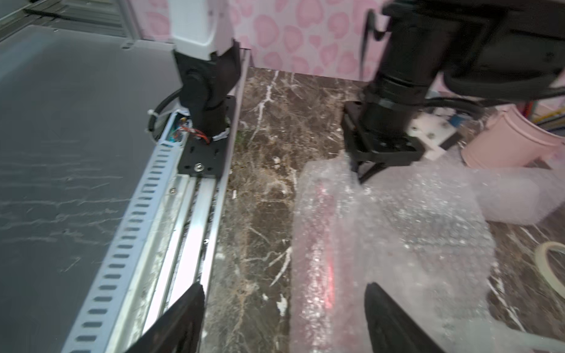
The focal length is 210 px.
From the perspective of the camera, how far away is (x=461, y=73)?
174mm

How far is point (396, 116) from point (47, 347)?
411 mm

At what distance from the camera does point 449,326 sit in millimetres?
256

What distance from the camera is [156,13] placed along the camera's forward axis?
517mm

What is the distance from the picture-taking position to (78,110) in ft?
1.238

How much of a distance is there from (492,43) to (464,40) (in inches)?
0.71

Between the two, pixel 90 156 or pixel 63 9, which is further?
pixel 63 9

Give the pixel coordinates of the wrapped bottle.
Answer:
(325,247)

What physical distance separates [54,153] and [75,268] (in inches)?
7.62

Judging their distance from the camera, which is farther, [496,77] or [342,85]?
[342,85]

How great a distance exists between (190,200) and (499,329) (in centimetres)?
41.7

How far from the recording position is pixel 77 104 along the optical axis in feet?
1.266

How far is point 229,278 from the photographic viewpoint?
25.7 centimetres

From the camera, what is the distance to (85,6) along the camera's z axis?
59.8 centimetres

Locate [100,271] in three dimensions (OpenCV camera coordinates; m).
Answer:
(-0.216, 0.105, 0.243)

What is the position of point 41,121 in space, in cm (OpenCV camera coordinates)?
(-41.6, -8.8, 35.3)

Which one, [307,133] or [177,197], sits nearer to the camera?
[177,197]

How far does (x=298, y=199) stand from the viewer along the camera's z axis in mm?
319
